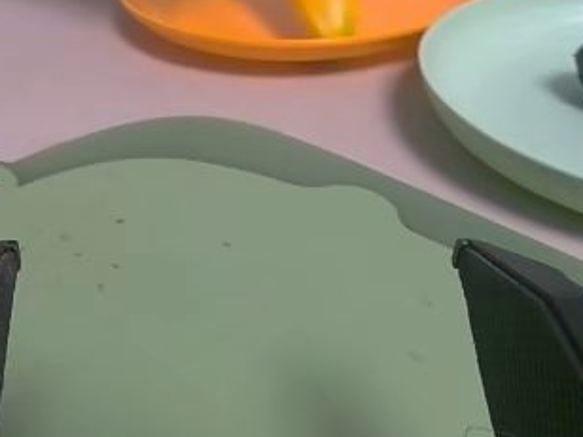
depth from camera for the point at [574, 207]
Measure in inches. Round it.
Approximately 10 inches.

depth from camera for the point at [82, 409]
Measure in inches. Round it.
Approximately 7 inches.

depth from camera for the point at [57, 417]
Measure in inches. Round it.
Approximately 7 inches.

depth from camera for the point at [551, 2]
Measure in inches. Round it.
Approximately 15 inches.

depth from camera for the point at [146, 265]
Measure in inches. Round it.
Approximately 9 inches.

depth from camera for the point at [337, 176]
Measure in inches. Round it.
Approximately 11 inches.

